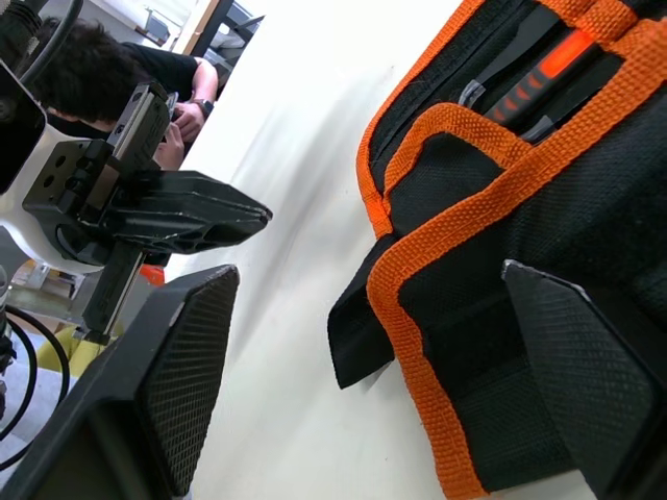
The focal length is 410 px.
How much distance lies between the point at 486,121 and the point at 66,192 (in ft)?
0.532

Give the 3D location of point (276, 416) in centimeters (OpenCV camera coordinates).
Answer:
(-2.2, 6.5, 16.1)

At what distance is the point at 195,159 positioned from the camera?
52.0 cm

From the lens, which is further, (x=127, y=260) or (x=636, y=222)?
(x=127, y=260)

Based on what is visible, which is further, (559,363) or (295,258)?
(295,258)

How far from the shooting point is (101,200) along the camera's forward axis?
17.7 cm

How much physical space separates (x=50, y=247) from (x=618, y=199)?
0.673ft

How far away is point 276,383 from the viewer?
6.69 inches

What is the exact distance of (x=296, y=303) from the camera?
0.185 meters

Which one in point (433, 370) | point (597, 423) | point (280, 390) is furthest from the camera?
point (280, 390)

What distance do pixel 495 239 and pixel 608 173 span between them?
2.8cm

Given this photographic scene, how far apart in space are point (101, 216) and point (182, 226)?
0.044 meters

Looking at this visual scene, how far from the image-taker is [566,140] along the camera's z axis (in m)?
0.095

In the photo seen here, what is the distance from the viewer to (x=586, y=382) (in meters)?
0.068

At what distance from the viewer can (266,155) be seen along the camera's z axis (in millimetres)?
301

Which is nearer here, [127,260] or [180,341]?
[180,341]

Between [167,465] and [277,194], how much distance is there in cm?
20.1

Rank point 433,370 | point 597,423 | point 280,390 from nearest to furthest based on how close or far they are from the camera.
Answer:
point 597,423
point 433,370
point 280,390

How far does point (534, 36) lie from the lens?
0.119 metres

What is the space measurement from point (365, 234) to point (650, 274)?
0.099 meters

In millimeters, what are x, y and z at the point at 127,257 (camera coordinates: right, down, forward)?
(-91, 4, 183)

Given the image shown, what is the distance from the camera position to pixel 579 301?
70 mm

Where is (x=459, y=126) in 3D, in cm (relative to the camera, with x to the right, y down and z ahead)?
(3.9, -3.8, 12.8)
